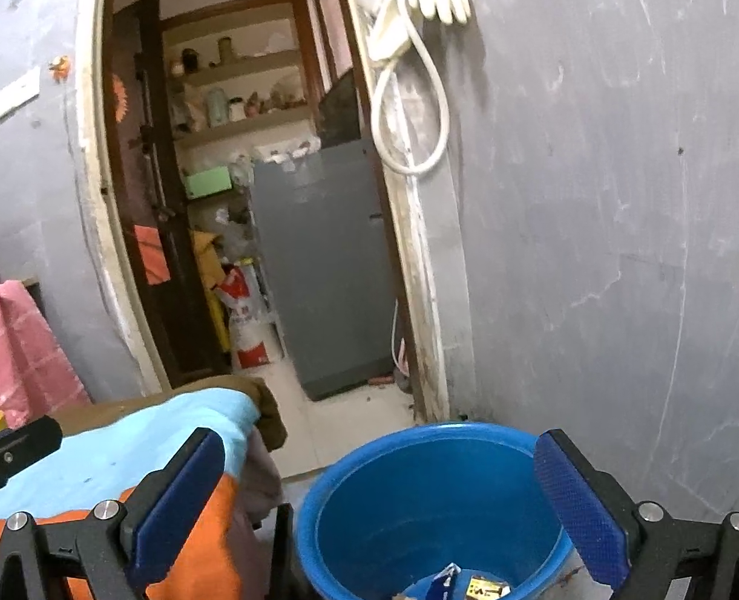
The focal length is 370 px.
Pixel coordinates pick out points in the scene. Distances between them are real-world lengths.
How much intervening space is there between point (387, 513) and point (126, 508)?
0.435 metres

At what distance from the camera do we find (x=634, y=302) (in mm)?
422

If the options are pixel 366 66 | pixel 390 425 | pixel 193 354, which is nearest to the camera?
pixel 366 66

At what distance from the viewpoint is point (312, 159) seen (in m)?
1.142

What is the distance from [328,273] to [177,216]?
2.707 ft

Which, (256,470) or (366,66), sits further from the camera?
(366,66)

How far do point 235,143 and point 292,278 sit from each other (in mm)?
1195

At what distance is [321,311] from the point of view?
1274 mm

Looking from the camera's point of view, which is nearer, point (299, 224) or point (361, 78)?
point (361, 78)

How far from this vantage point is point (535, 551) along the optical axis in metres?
0.349

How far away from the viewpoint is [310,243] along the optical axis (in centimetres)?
120.5

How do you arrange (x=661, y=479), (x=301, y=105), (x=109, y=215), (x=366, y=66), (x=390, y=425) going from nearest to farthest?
(x=661, y=479), (x=109, y=215), (x=366, y=66), (x=390, y=425), (x=301, y=105)

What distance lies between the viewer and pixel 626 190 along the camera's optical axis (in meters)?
0.392

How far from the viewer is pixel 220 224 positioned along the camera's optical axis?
5.547ft

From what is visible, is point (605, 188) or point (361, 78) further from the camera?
point (361, 78)

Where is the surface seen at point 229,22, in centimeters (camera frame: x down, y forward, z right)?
(-167.8, 165.1, -83.8)

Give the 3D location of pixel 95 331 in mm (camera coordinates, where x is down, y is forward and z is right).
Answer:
(66, 723, -667)

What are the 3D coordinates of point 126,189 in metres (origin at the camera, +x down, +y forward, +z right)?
(-0.302, 0.796, -0.637)

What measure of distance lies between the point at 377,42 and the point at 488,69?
0.234 metres

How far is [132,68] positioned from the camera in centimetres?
123.5

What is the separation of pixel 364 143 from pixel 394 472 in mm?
1064

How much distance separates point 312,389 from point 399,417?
36.3cm

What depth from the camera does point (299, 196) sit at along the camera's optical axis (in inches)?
45.50
